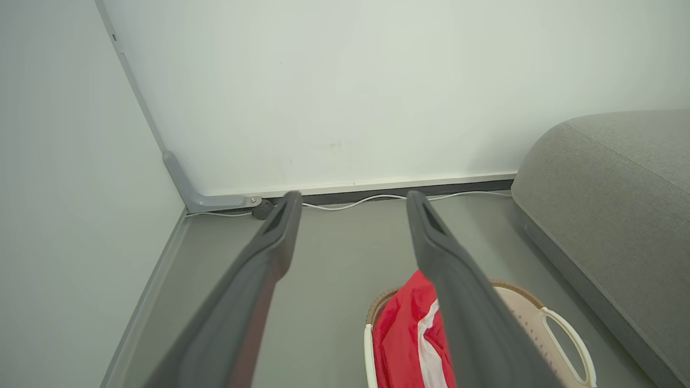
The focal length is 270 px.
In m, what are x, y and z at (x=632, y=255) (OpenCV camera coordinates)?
(0.472, 0.117, 0.409)

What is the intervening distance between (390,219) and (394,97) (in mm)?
344

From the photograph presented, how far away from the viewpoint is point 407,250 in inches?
27.41

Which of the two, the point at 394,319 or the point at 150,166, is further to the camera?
the point at 150,166

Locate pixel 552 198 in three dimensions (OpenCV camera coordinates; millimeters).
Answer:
(446, 30, 559)

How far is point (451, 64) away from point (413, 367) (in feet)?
2.034

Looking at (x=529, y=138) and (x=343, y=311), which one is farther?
(x=529, y=138)

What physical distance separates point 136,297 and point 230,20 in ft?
1.883

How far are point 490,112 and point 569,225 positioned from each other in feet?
1.124

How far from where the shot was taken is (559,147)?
1.802 feet

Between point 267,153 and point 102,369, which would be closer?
point 102,369

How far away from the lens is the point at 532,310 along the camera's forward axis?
0.417m

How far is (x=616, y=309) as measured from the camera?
1.458 ft

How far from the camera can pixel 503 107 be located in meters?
0.706

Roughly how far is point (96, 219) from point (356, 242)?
0.542 m

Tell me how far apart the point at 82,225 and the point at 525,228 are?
928 millimetres

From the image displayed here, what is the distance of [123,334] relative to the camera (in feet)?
1.506

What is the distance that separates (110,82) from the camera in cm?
47.7

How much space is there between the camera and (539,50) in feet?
1.996

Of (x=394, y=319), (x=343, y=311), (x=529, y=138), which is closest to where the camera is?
(x=394, y=319)

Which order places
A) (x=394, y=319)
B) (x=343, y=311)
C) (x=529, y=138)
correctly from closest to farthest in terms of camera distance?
(x=394, y=319), (x=343, y=311), (x=529, y=138)

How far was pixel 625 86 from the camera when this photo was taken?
695mm

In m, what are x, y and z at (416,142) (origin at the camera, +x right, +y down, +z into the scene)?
(0.200, -0.119, 0.741)
